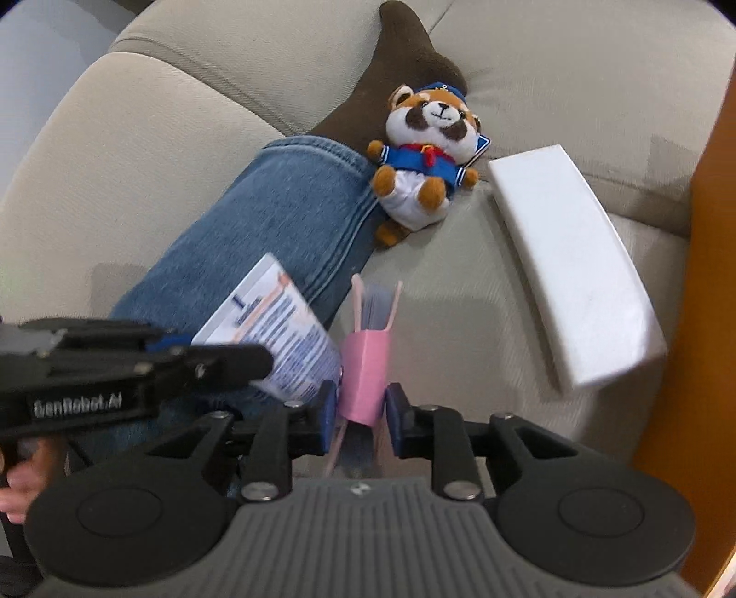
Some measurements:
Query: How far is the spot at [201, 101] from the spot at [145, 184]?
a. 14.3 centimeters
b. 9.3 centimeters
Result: b
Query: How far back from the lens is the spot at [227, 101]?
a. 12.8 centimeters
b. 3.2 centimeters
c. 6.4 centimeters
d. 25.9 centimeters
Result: d
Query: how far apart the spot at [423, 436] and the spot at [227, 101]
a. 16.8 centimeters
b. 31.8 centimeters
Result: b
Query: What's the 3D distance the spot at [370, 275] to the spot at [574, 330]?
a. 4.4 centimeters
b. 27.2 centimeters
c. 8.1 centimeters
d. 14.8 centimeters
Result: d
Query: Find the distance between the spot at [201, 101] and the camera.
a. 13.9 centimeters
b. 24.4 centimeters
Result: b
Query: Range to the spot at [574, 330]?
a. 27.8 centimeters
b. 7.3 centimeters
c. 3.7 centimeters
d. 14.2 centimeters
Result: d
